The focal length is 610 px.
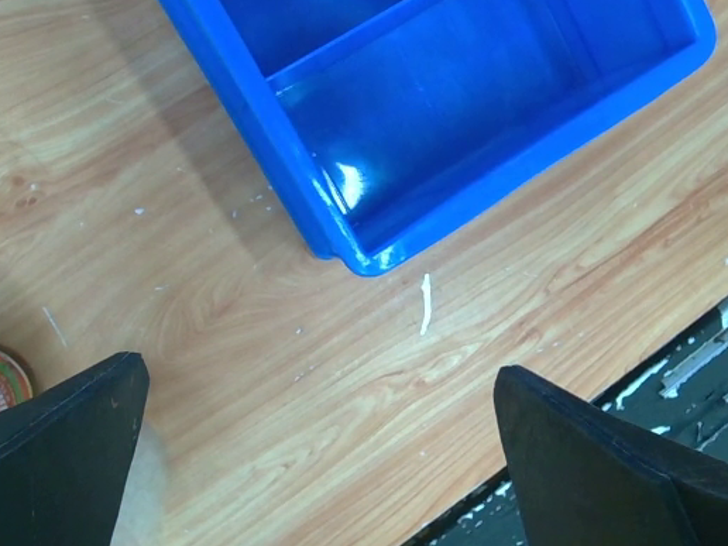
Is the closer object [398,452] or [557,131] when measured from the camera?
[557,131]

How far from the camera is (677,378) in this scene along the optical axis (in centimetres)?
39.5

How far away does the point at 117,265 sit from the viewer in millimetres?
299

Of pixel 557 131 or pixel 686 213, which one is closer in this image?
pixel 557 131

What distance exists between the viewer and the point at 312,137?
0.318 m

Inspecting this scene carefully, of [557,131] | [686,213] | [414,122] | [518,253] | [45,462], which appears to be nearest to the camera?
[45,462]

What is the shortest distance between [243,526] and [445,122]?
0.808 ft

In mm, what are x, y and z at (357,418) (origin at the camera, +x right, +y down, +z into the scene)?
(-4, 81, 338)

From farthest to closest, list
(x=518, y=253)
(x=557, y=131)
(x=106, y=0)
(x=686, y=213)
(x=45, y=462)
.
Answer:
(x=686, y=213), (x=518, y=253), (x=106, y=0), (x=557, y=131), (x=45, y=462)

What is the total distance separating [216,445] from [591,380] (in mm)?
226

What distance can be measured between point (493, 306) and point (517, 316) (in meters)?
0.017

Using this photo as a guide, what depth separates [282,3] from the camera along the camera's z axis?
0.310 m

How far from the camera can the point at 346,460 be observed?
1.107 ft

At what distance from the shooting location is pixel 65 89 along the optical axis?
0.943 ft

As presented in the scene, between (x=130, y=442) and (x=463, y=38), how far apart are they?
0.283m

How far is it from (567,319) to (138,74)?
10.79 inches

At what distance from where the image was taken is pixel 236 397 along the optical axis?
31.9 centimetres

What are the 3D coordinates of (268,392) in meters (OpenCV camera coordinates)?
(-0.052, 0.065, 0.323)

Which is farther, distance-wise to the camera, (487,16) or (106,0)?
(487,16)

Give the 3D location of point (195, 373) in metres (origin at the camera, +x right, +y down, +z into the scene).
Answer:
(-0.089, 0.052, 0.312)

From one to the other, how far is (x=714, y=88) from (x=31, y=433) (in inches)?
16.60

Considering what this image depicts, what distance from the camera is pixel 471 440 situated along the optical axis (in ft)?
1.173

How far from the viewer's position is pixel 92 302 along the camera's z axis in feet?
0.971
